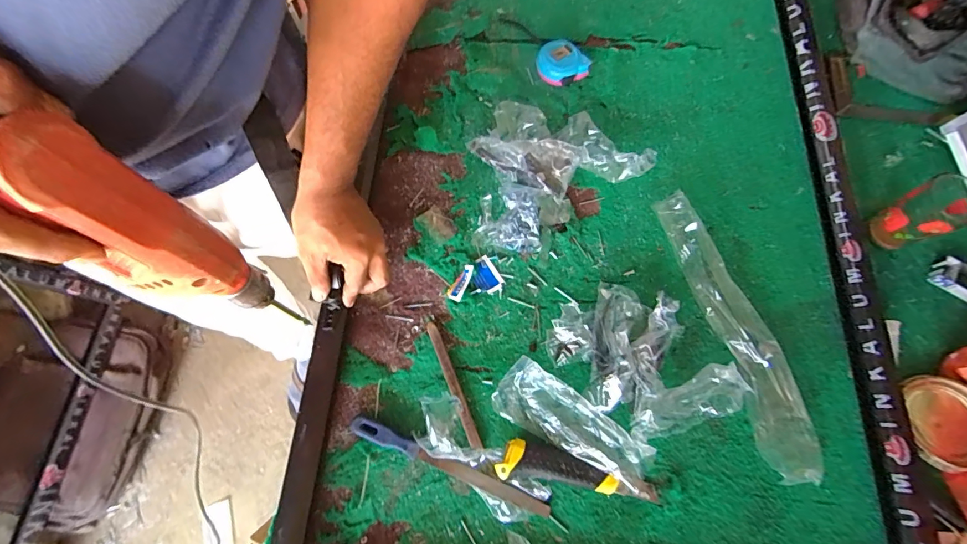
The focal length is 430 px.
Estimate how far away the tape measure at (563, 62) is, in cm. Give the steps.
Edges: (535, 62), (592, 62)
True size ≈ 8.5 cm
Apparent size = 592 − 535 = 57 px
Depth = focal length × true size / apparent size = 430 × 8.5 / 57 = 64.1 cm
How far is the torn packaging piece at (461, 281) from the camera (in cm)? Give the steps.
Edges: (470, 264), (452, 300)
True size ≈ 5.1 cm
Apparent size = √((470 − 452)² + (300 − 264)²) = 40 px
Depth = focal length × true size / apparent size = 430 × 5.1 / 40 = 54.8 cm
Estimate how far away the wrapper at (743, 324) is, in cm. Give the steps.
Edges: (681, 191), (806, 483)
True size ≈ 37.8 cm
Apparent size = √((806 − 681)² + (483 − 191)²) = 318 px
Depth = focal length × true size / apparent size = 430 × 37.8 / 318 = 51.1 cm
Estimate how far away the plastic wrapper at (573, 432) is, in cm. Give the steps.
Edges: (503, 377), (650, 462)
True size ≈ 18.5 cm
Apparent size = √((650 − 503)² + (462 − 377)²) = 170 px
Depth = focal length × true size / apparent size = 430 × 18.5 / 170 = 46.8 cm
